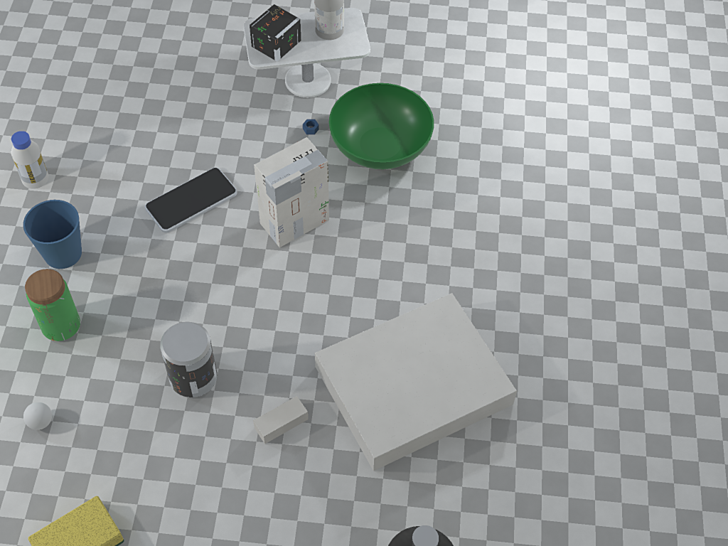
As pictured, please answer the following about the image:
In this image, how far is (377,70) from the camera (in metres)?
2.073

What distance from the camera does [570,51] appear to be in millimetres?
2109

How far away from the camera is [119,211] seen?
1.879 meters

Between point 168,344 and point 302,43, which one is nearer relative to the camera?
point 168,344

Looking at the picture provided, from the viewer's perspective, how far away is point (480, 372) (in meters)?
1.665

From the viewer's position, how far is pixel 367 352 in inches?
66.20

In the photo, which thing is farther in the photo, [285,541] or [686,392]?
[686,392]

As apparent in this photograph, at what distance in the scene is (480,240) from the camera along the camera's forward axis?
1858 millimetres

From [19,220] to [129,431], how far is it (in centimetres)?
45.6

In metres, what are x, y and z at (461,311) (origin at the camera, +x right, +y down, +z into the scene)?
(0.154, 0.060, 1.726)

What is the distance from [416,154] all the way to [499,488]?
23.56 inches

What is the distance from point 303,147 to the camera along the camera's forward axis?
1758mm

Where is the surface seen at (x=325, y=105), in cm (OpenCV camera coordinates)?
(-7.0, -30.9, 202.2)

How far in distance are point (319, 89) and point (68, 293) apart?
636 mm

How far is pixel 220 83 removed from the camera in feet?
6.720

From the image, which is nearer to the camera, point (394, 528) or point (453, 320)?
point (394, 528)

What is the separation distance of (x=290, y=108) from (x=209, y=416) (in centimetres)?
63.4

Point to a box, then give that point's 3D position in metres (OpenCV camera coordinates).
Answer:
[292,191], at (-0.114, -0.129, 1.745)
